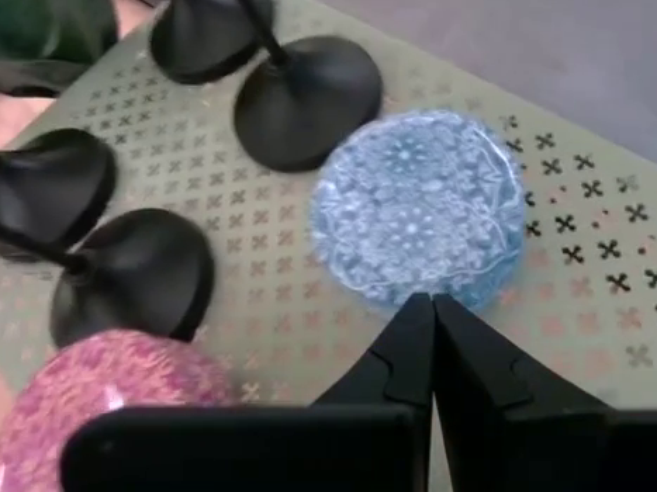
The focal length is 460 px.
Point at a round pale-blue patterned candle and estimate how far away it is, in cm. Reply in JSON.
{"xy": [417, 228], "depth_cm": 13.3}
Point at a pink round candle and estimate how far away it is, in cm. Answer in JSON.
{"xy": [128, 394], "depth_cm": 11.9}
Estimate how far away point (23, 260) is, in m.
0.198
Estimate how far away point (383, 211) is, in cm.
13.7
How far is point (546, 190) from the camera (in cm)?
15.6
